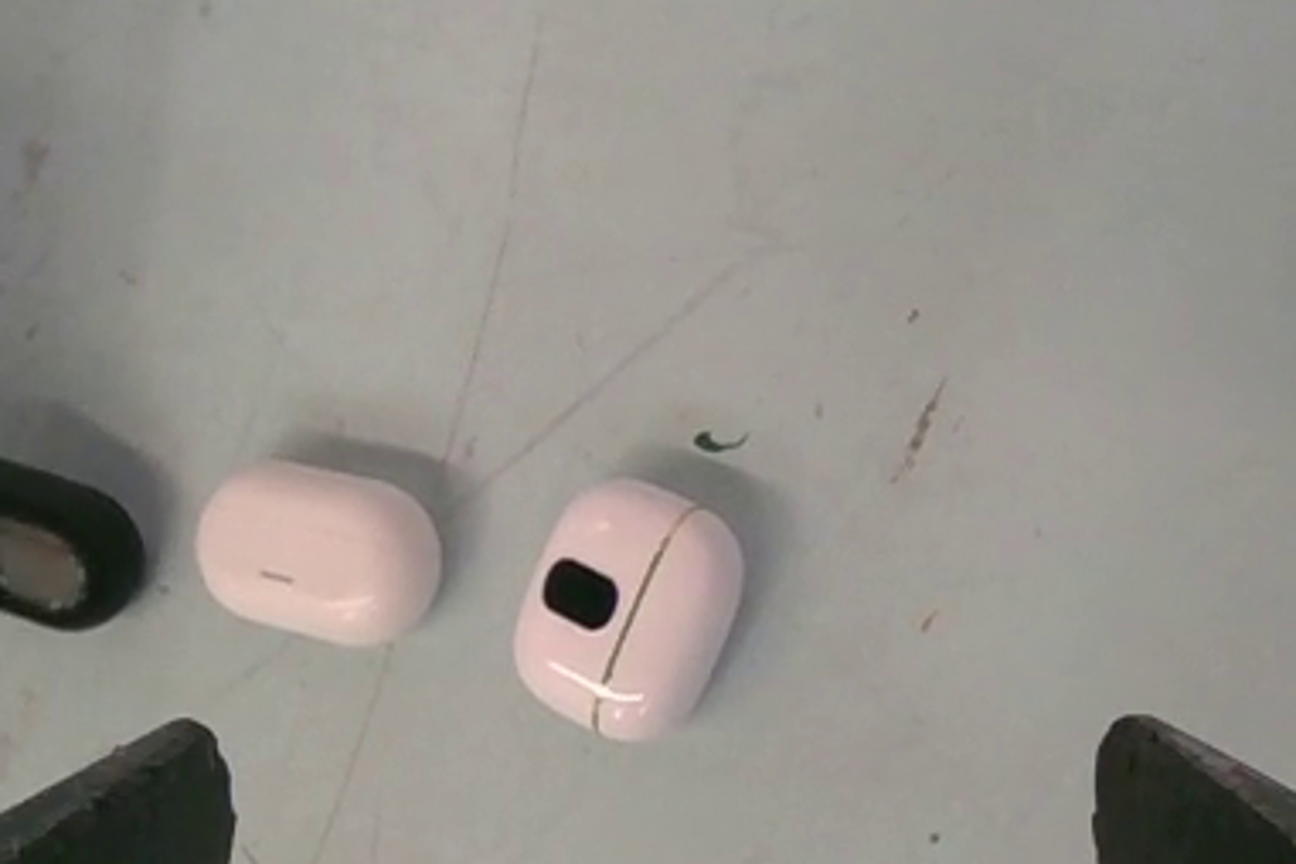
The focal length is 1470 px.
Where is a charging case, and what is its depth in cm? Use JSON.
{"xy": [634, 586], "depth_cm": 30.7}
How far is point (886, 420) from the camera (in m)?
0.312
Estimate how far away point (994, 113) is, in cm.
30.9
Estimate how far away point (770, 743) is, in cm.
31.6
